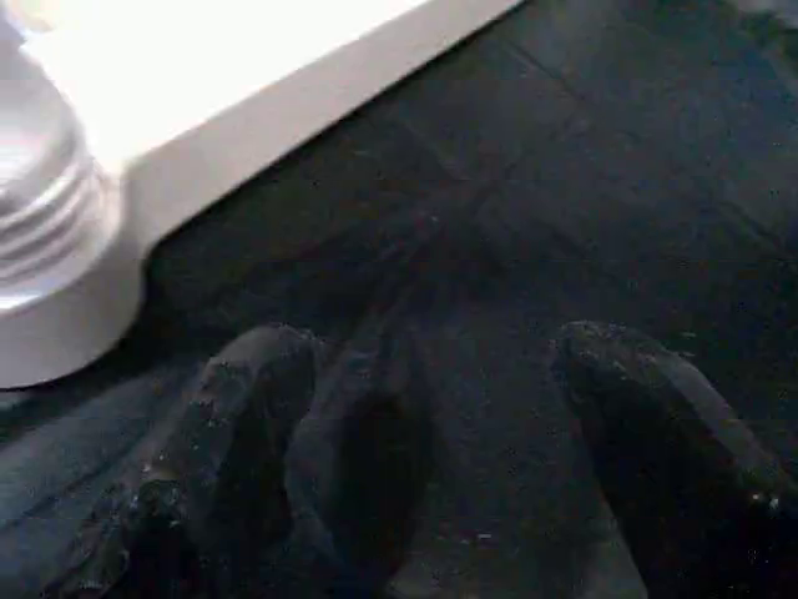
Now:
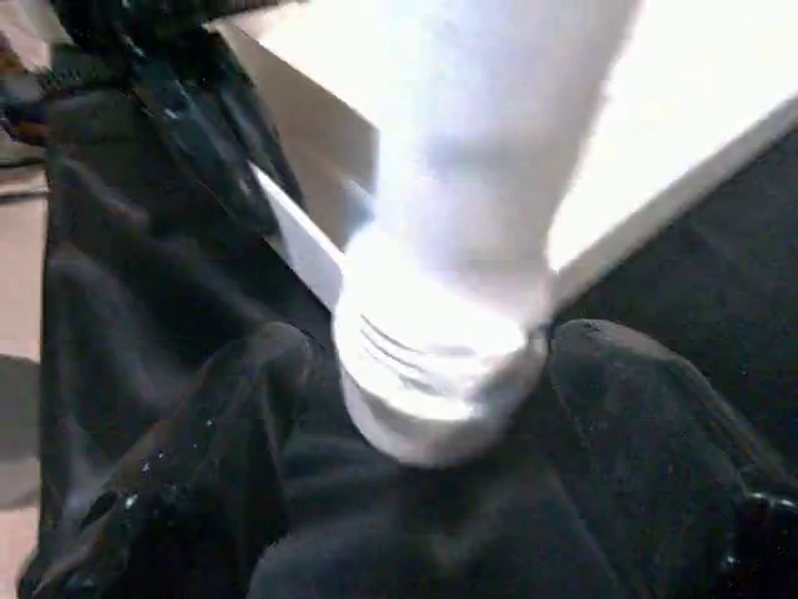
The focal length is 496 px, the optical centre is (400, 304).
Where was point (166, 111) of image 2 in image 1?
out of view
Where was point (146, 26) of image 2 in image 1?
out of view
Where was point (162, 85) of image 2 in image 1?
out of view
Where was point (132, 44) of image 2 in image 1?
out of view
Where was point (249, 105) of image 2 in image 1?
out of view
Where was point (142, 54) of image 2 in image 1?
out of view
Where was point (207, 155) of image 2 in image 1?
out of view
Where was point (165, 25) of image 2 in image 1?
out of view
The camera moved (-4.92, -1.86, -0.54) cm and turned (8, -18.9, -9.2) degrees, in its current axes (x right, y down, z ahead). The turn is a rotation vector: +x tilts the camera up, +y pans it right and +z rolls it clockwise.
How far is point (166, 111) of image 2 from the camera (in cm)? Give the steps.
In image 1: out of view, so can't triangulate
Depth by eye ~ 16.1 cm
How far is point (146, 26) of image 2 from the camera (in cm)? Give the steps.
In image 1: out of view, so can't triangulate
Depth by eye ~ 15.7 cm
